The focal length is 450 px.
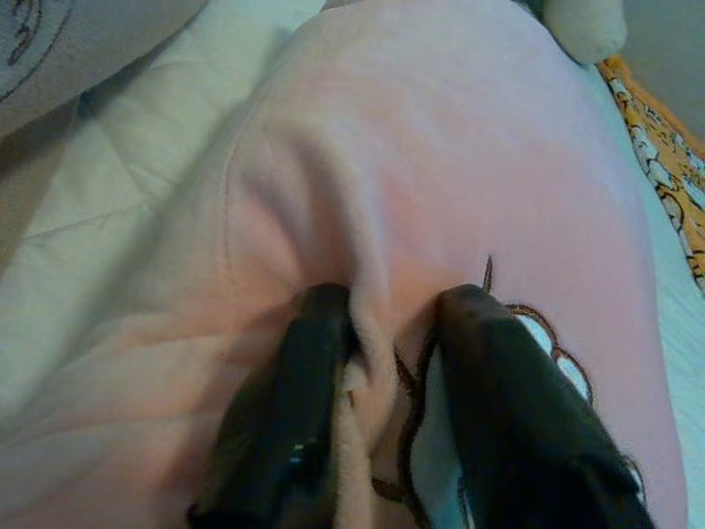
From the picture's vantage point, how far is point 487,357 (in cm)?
7.1

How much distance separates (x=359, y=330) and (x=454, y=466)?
0.030 m

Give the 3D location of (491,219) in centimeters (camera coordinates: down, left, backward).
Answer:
(-1.3, -3.6, -12.4)

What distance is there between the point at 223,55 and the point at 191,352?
0.833 feet

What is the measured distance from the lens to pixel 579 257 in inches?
5.53

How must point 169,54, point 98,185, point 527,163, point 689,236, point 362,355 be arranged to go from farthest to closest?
point 689,236 → point 169,54 → point 98,185 → point 527,163 → point 362,355

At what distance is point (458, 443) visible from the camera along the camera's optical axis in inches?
3.03

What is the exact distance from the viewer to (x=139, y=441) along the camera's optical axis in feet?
0.250

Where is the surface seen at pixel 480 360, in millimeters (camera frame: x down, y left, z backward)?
(15, -19, -72)

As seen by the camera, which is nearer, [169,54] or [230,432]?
[230,432]

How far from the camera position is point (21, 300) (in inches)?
6.64

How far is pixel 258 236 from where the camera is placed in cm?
10.5

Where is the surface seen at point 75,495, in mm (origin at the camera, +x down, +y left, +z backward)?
(36, 45, -71)

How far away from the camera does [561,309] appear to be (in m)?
0.125

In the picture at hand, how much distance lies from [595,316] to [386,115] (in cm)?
8.5

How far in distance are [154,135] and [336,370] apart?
0.210 meters

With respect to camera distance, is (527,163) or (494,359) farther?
(527,163)

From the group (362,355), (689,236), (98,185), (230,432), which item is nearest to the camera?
(230,432)

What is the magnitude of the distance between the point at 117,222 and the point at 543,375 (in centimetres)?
19.8

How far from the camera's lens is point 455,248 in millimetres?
111

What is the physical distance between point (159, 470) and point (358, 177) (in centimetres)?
6.9

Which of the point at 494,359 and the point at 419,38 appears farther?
the point at 419,38

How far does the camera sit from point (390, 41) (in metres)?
0.161
